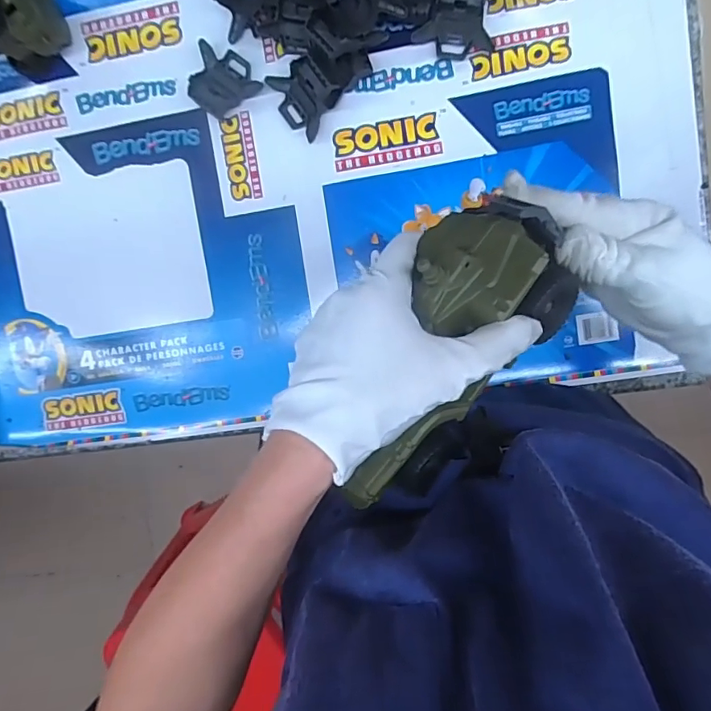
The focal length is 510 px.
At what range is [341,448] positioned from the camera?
0.24 meters

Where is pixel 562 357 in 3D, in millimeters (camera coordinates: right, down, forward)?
(189, 2, 467)

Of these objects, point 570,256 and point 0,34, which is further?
point 0,34

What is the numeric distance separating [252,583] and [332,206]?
1.097 feet

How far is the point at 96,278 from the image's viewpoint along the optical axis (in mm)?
506

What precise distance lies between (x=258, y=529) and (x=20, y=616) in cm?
197.1

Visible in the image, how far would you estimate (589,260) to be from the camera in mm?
287

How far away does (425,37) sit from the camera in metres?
0.45

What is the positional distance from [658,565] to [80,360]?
0.51 m

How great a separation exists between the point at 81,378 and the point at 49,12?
33.3 cm

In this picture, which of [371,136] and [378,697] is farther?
[371,136]

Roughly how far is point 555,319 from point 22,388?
519mm

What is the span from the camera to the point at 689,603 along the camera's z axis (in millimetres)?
185

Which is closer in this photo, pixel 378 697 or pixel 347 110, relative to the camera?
pixel 378 697

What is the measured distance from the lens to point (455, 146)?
1.499 ft

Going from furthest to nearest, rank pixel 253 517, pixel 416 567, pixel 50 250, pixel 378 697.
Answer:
pixel 50 250
pixel 253 517
pixel 416 567
pixel 378 697

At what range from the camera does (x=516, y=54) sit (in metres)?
0.44

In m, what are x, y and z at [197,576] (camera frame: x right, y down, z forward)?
(-0.084, 0.117, 0.270)

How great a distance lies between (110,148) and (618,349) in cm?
51.2

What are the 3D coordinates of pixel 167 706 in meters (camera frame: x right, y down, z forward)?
(-0.095, 0.177, 0.258)

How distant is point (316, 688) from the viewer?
0.634ft

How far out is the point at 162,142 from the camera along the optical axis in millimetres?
487

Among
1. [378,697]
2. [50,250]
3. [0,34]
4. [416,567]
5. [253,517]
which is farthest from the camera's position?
[50,250]
